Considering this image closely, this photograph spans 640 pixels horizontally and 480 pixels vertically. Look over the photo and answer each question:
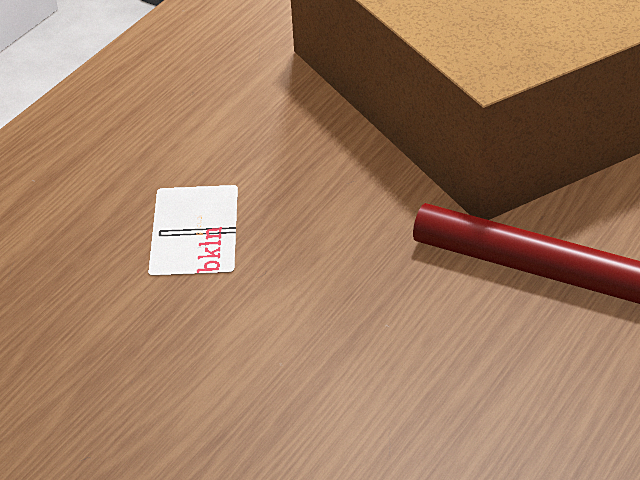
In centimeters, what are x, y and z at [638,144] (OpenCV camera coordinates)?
(21.3, -6.4, 101.3)

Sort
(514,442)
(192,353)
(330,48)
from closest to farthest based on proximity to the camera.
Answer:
(514,442) → (192,353) → (330,48)

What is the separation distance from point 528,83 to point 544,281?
122 millimetres

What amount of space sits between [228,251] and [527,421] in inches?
9.07

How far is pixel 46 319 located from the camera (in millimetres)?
925

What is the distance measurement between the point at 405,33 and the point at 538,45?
3.36 inches

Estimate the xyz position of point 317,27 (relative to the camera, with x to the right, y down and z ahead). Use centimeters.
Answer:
(-0.2, -15.1, 107.7)

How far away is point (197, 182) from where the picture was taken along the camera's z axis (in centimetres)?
101.9

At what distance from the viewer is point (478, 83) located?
3.048 ft

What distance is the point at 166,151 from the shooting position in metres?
1.046

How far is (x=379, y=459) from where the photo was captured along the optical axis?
829mm

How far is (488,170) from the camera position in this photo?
94.7cm

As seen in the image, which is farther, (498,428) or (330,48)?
(330,48)

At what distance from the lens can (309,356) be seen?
2.923 feet

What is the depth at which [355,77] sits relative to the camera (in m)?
1.053

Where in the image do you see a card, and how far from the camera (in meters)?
[194,230], 0.980 meters

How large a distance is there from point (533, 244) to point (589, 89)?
0.364 ft

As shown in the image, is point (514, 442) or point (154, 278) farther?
point (154, 278)
